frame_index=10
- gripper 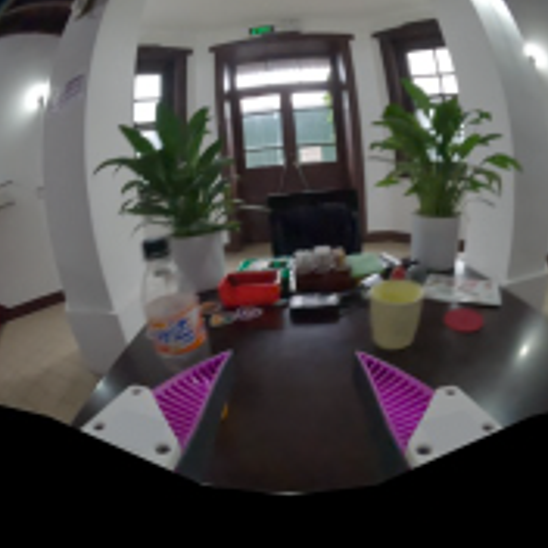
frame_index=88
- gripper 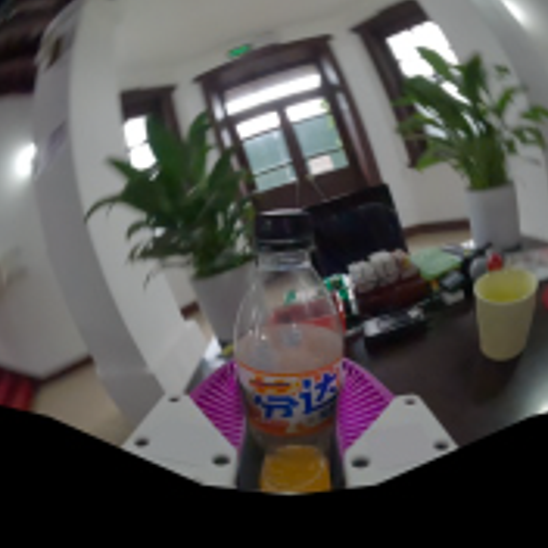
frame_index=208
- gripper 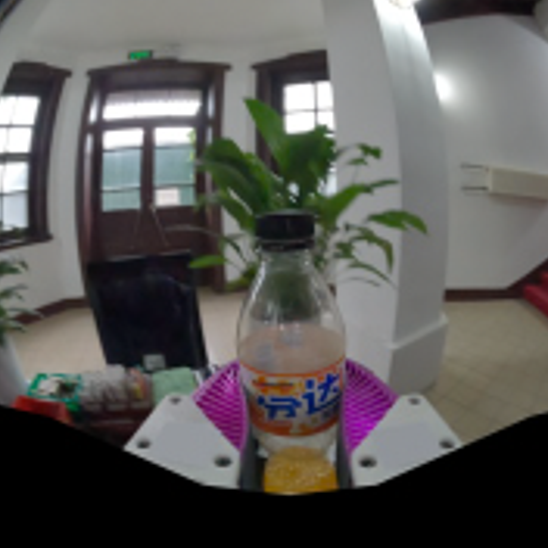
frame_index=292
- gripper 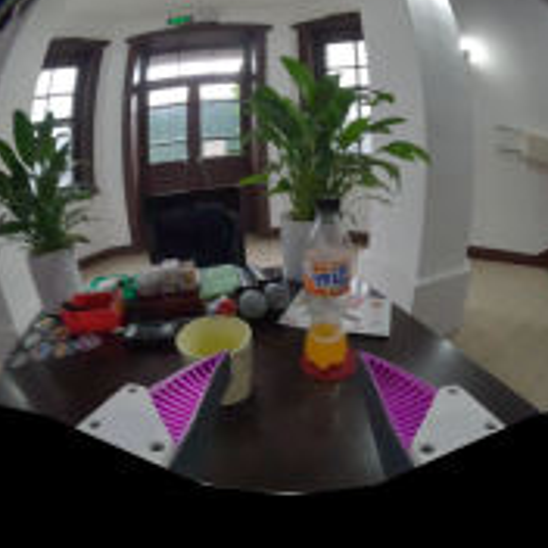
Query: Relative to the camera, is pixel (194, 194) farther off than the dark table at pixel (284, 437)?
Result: yes
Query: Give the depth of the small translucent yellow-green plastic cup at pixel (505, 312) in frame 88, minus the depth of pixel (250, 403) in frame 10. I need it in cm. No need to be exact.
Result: -18 cm
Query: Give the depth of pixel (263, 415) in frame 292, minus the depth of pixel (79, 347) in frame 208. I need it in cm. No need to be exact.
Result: -154 cm
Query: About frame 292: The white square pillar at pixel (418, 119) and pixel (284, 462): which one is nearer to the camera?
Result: pixel (284, 462)
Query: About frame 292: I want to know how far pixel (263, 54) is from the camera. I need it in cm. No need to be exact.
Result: 261 cm
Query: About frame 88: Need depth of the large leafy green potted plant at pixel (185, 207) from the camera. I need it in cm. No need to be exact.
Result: 52 cm
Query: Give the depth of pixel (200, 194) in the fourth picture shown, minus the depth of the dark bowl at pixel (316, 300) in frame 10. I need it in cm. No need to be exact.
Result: 46 cm
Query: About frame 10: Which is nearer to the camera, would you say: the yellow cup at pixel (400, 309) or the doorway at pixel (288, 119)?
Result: the yellow cup
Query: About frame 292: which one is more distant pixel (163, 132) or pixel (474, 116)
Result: pixel (163, 132)
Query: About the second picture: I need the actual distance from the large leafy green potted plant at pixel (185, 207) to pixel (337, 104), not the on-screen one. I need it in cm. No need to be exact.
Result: 348 cm
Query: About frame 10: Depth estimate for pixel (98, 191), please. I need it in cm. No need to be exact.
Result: 111 cm
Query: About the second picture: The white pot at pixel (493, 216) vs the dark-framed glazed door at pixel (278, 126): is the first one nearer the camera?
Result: yes
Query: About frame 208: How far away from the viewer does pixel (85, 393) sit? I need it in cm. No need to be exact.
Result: 36 cm
